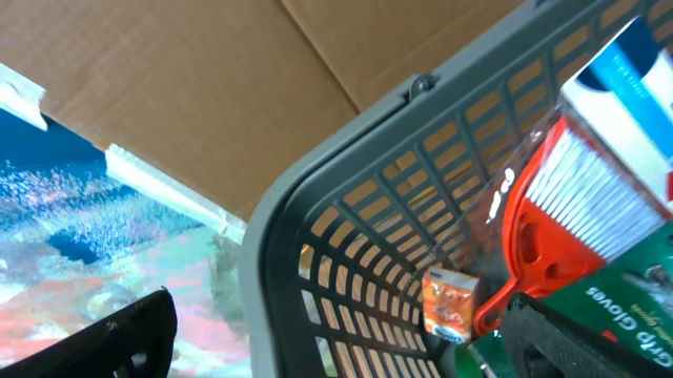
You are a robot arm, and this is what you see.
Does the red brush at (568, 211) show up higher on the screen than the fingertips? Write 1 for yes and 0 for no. 1.
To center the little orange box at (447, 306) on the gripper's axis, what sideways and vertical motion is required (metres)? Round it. Shift 0.11 m right and 0.19 m down.
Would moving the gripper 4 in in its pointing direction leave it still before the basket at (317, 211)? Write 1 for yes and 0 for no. 1
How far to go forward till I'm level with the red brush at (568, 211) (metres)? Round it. The red brush at (568, 211) is 0.19 m ahead.
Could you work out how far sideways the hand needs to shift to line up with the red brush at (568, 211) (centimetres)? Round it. Best guess: 21 cm right.
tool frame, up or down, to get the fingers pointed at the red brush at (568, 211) It's down in the gripper's frame.
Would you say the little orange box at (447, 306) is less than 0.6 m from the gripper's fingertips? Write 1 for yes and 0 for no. 1
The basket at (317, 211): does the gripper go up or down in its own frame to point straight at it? It's down in the gripper's frame.
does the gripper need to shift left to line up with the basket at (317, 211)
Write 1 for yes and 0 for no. 1
